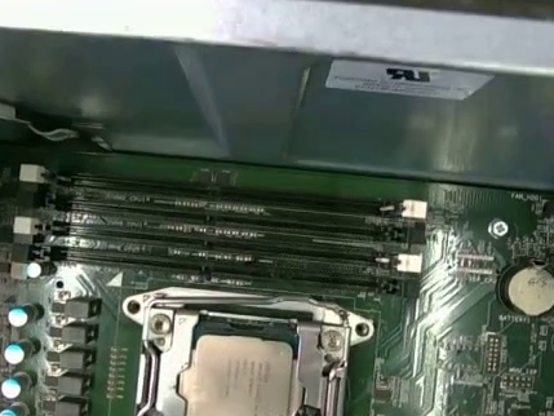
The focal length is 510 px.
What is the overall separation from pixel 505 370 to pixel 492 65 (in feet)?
0.604

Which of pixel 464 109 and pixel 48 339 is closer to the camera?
pixel 464 109

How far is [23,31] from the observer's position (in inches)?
2.56

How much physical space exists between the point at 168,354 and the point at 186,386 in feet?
0.049

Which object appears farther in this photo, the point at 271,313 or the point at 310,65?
the point at 271,313

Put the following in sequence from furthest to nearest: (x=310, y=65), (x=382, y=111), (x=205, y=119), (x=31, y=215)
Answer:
(x=31, y=215) → (x=205, y=119) → (x=382, y=111) → (x=310, y=65)

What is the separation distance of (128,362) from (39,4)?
172 mm

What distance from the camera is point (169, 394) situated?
200mm

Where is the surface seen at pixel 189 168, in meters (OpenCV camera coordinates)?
(-0.037, -0.016, 0.214)

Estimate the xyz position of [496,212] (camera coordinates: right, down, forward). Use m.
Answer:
(0.091, 0.002, 0.217)

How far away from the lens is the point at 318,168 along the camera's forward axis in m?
0.213

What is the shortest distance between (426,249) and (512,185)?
4.2 centimetres

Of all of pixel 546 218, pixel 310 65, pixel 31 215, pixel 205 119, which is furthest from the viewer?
pixel 546 218

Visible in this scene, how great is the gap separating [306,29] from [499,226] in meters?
0.178

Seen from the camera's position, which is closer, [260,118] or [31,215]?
[260,118]

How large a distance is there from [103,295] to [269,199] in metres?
0.080

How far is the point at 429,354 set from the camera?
212 millimetres

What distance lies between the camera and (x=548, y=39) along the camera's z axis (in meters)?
0.064

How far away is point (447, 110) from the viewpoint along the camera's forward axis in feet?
0.405

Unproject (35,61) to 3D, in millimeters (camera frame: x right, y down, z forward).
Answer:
(-58, -35, 122)

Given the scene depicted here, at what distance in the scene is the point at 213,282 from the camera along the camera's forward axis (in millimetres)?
210

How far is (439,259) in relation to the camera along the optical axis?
21.5cm

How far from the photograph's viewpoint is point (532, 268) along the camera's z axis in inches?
8.25
